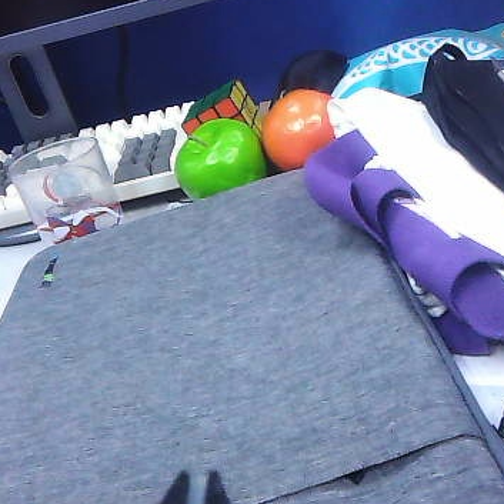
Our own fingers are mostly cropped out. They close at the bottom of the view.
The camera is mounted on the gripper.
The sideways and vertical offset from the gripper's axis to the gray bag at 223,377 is 1 in left and 7 in down.
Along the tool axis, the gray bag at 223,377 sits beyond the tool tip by 8 in.
